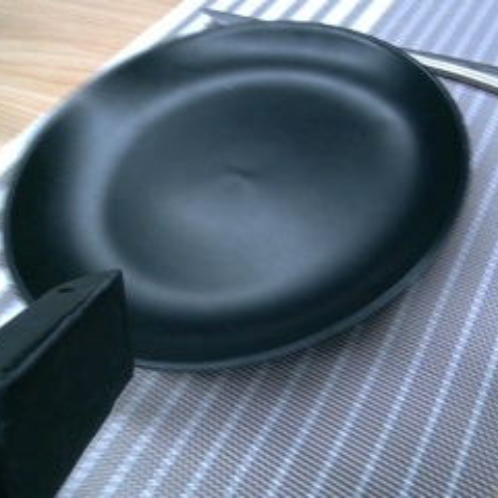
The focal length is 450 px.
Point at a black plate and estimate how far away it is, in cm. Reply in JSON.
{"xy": [241, 173], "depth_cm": 22.8}
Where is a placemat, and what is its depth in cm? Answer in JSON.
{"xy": [389, 413], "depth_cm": 16.1}
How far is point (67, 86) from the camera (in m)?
0.299
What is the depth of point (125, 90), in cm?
25.5
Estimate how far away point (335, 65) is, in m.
0.255
